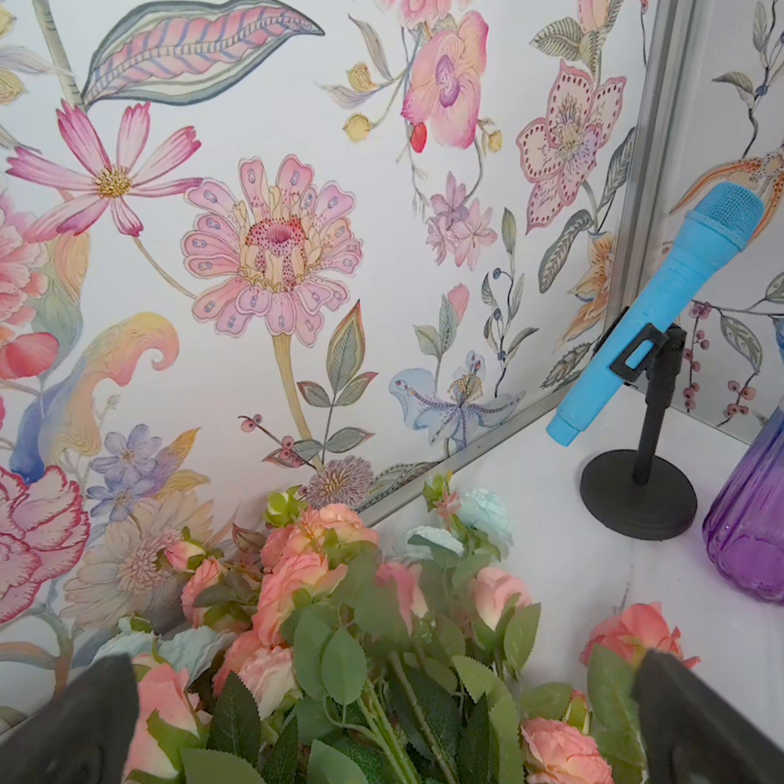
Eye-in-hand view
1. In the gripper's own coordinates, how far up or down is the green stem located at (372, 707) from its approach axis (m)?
Around 0.233 m down, I think.
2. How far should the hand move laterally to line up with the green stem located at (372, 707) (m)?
Approximately 0.010 m left.
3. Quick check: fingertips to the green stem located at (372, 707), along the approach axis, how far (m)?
Roughly 0.150 m ahead of the tips.
